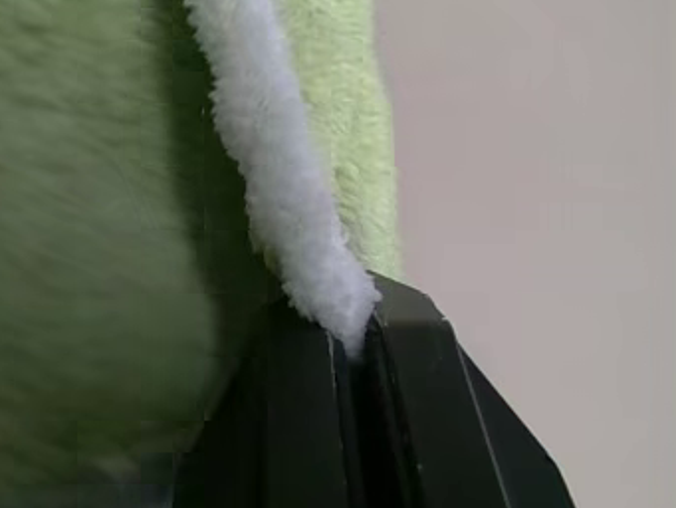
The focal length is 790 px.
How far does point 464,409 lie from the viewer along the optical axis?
0.069m

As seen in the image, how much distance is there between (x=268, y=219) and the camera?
0.254ft

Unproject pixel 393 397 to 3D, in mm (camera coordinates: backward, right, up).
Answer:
(-68, 5, -12)

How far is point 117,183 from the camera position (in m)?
0.077

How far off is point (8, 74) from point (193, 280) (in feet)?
0.091

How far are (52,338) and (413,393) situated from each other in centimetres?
3.5

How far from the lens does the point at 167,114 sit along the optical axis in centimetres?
7.8

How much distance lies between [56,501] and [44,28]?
0.046 metres

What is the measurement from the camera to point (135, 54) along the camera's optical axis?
76 millimetres

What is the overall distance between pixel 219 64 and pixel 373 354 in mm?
32

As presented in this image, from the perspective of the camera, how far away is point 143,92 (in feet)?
0.252

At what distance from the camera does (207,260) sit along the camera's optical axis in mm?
82

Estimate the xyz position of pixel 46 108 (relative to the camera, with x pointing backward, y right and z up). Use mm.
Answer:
(-73, -28, 14)

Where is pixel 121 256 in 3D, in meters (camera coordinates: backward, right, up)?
(-0.078, -0.022, 0.000)

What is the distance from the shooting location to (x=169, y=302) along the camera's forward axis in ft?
0.268

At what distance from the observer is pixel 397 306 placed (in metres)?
0.076
